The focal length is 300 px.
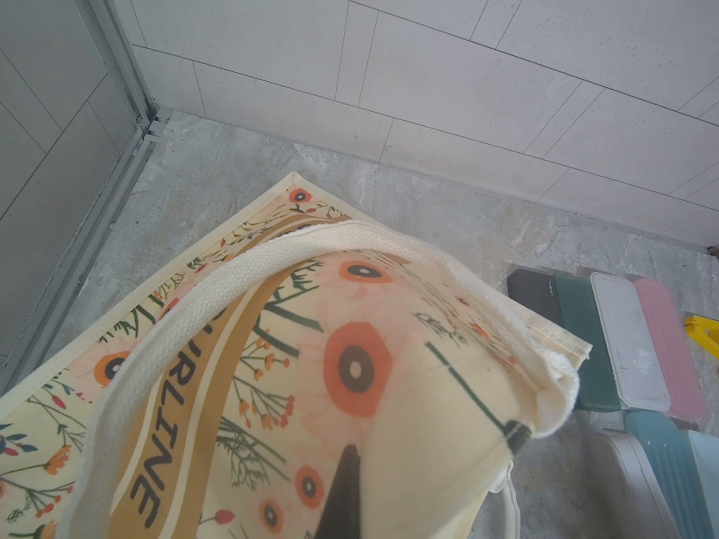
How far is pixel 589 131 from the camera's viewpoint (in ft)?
1.550

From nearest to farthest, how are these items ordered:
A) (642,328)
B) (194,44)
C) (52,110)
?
(52,110) → (194,44) → (642,328)

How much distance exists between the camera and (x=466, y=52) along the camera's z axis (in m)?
0.404

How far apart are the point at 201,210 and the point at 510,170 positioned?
51.2cm

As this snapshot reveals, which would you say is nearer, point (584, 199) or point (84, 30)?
point (84, 30)

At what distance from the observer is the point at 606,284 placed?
0.489 m

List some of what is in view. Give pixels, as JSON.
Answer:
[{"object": "white rope handle", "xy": [206, 299]}]

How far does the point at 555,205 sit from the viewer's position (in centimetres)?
60.1

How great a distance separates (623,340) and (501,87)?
1.299ft

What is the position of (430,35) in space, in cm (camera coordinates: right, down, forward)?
(9.0, -27.9, 39.4)

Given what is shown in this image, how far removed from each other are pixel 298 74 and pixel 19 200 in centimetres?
36.0

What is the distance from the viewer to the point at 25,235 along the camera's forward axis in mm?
350

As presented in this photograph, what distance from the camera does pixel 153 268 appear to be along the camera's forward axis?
377 millimetres

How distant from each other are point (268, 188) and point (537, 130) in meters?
0.430

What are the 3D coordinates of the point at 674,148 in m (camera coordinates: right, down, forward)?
(0.500, -0.179, 0.477)

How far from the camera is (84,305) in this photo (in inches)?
13.56

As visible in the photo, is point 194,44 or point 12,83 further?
point 194,44

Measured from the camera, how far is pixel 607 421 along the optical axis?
418 mm
